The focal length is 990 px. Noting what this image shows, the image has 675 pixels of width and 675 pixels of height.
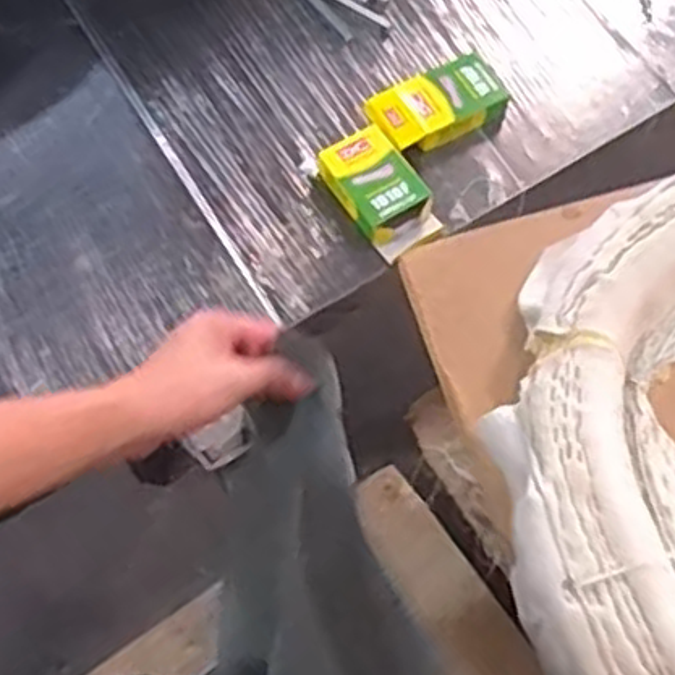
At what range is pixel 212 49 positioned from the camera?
1164 mm

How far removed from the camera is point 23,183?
1.079 metres

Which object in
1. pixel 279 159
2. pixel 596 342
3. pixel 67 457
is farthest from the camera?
pixel 279 159

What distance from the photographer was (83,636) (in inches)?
61.42

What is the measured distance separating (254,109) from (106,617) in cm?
85.7

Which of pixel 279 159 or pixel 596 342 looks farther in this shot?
pixel 279 159

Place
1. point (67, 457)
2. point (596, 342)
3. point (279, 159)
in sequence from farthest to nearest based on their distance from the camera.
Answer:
point (279, 159) → point (596, 342) → point (67, 457)

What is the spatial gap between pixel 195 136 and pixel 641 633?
0.732m

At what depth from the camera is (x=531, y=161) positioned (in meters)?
1.087

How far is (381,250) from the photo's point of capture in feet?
3.330

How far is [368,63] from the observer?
1.142m

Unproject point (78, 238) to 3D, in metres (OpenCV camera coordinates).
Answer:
(-0.267, -0.105, 1.045)

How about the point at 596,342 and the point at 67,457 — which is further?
the point at 596,342

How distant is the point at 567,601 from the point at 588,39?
0.774m

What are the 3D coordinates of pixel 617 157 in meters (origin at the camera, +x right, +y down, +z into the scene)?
(0.317, -0.204, 1.086)

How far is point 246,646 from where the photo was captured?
0.824 m

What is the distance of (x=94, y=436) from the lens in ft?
1.969

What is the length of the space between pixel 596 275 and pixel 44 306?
0.573 meters

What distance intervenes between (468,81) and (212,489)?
2.743 feet

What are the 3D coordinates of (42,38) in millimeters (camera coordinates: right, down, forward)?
(-350, -360, 1184)

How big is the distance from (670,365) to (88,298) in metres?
0.581

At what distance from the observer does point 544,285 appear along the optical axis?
2.344ft
